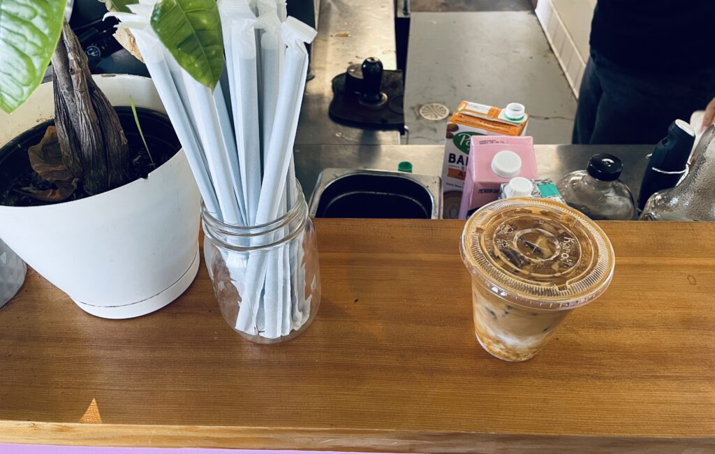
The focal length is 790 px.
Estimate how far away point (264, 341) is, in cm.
53.5
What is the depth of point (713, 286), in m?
0.568
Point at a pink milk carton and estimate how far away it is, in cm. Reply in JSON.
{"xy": [495, 168], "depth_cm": 68.0}
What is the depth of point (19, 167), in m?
0.519
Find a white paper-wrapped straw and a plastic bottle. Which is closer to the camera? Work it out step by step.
White paper-wrapped straw: pixel (278, 156), depth ≈ 44.7 cm
Plastic bottle: pixel (667, 160), depth ≈ 71.6 cm
Depths: 44.7 < 71.6
Answer: white paper-wrapped straw
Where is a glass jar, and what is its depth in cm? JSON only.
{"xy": [264, 273], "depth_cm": 49.2}
